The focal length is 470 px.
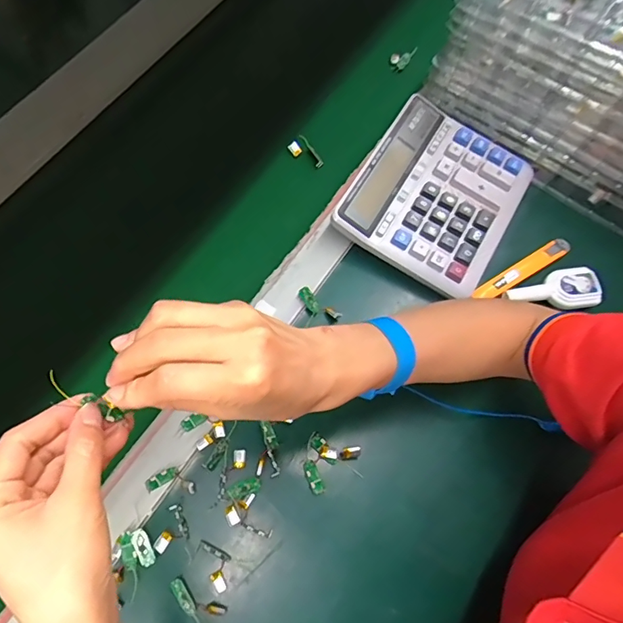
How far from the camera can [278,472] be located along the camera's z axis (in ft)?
1.31

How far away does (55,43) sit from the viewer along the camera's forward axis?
1046mm

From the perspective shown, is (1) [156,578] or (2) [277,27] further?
(2) [277,27]

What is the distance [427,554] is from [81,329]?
0.52 metres

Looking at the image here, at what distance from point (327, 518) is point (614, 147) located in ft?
1.42

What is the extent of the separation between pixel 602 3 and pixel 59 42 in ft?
3.54

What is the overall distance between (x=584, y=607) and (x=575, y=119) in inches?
16.91

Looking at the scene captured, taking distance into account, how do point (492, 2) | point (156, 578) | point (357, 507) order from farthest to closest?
point (492, 2)
point (357, 507)
point (156, 578)

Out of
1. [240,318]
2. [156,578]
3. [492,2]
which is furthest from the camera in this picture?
[492,2]

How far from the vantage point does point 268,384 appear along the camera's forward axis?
0.763 feet

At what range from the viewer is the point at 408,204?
0.49 meters

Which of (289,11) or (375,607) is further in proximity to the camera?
(289,11)

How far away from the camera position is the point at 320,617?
0.36 m

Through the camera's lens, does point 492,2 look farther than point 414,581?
Yes

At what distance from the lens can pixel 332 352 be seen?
0.30 metres

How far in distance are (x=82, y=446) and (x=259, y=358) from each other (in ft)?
0.34

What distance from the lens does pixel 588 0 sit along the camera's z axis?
45.2cm

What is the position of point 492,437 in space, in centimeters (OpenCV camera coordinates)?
(16.0, 11.4, 43.2)

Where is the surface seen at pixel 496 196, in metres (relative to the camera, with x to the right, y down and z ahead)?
(0.186, -0.116, 0.505)

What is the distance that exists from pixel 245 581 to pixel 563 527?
23.4cm

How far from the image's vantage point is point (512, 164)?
1.711ft

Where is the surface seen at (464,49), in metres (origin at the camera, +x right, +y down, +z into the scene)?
(0.150, -0.260, 0.496)

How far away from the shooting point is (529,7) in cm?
44.1
